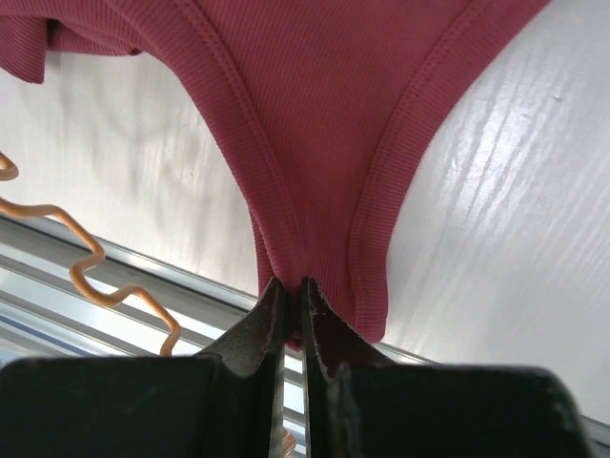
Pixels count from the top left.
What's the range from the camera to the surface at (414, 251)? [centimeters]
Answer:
roughly 17.2cm
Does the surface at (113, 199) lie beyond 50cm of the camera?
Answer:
no
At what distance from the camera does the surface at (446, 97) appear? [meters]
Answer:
roughly 0.136m
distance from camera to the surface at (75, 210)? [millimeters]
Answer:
roughly 214mm
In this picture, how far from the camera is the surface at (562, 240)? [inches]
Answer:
roughly 6.1in
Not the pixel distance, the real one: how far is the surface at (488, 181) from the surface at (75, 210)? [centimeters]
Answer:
roughly 21.7cm
